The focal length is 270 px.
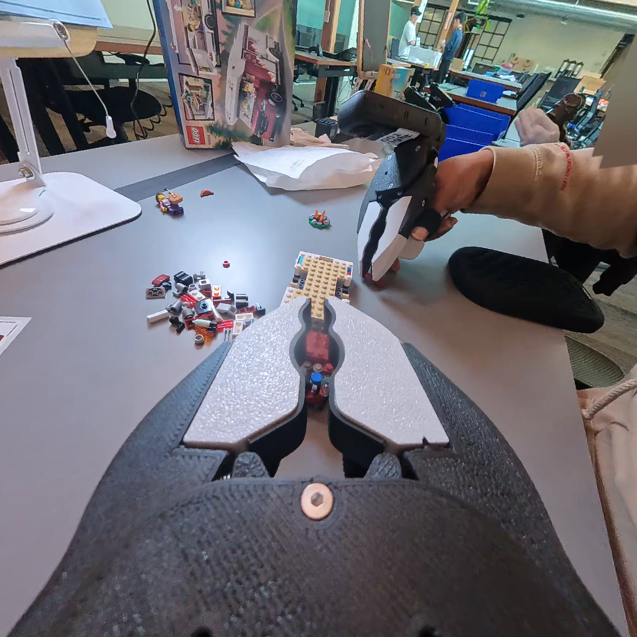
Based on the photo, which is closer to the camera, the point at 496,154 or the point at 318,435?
the point at 318,435

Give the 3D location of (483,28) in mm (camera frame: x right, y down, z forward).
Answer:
(2978, -5245, 4831)

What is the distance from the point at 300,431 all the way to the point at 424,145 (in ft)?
1.01

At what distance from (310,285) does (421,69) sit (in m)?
6.51

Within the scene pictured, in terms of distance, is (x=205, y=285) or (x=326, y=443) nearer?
(x=326, y=443)

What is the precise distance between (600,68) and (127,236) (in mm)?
7888

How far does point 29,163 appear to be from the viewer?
0.32 meters

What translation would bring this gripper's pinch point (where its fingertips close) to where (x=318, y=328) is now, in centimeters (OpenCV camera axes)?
(0.0, 1.8, 8.0)

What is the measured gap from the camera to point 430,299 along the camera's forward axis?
32.2 centimetres

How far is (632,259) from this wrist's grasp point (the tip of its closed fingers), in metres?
1.35

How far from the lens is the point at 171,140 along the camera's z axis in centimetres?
54.2

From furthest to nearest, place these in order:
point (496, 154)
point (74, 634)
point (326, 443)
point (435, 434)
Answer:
point (496, 154) → point (326, 443) → point (435, 434) → point (74, 634)

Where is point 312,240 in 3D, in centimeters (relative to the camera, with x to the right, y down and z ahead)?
(-0.8, -10.8, 36.9)

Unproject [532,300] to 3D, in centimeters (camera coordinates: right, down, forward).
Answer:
(25.3, -2.1, 31.6)

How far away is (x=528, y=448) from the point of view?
21.0 cm

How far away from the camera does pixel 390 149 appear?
0.90 meters

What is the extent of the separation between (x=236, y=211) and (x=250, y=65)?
31.1 centimetres

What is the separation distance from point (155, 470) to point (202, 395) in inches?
0.82

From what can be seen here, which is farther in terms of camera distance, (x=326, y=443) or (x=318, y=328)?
(x=318, y=328)

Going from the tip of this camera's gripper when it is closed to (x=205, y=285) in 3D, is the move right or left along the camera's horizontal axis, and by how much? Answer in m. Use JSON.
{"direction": "left", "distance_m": 0.113}

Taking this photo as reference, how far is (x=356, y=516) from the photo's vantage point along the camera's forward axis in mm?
48

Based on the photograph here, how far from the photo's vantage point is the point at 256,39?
1.513 ft

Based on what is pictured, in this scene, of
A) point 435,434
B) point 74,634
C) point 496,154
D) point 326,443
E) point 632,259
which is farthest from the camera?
point 632,259

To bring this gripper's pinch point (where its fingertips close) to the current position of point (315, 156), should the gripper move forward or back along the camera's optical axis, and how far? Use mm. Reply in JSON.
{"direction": "forward", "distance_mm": 309}

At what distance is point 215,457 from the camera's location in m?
0.06

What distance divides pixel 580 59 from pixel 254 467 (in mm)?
7900

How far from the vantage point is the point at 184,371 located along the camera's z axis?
0.689 feet
